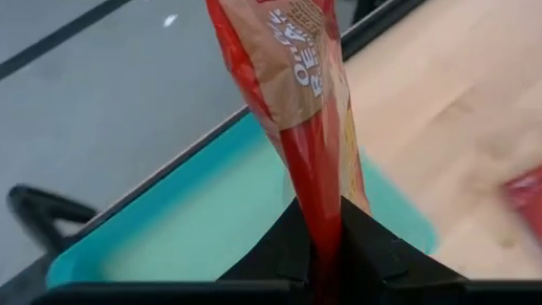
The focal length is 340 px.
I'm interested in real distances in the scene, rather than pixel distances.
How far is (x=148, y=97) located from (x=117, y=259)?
107.5 centimetres

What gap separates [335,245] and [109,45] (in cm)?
153.0

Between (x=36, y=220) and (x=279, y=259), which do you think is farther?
(x=36, y=220)

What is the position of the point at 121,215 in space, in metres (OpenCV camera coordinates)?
(-0.137, 0.058, 0.320)

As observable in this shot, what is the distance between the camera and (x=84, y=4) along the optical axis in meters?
1.444

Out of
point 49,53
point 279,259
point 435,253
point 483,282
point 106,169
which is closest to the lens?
point 483,282

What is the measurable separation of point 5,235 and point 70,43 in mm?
752

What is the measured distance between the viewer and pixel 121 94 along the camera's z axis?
132.0 centimetres

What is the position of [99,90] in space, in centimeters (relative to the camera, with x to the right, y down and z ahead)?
(-65.1, -23.5, 133.2)

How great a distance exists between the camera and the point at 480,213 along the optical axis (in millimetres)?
313

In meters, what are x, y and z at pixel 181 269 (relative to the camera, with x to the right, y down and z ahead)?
(-0.082, 0.109, 0.318)

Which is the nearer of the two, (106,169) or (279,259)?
(279,259)

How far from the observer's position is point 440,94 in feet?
1.156

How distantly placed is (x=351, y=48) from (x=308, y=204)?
1.034ft

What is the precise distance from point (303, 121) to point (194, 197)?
278mm

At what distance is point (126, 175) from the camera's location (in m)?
1.212

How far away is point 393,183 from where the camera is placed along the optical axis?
0.328m

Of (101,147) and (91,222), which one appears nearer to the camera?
(91,222)

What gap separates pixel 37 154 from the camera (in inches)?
49.96

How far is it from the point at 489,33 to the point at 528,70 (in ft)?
0.199

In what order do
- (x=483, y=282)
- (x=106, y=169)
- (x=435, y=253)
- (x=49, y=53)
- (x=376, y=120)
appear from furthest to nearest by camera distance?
(x=49, y=53), (x=106, y=169), (x=376, y=120), (x=435, y=253), (x=483, y=282)

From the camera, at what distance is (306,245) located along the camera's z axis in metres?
0.070

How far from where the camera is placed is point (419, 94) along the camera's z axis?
1.161 feet
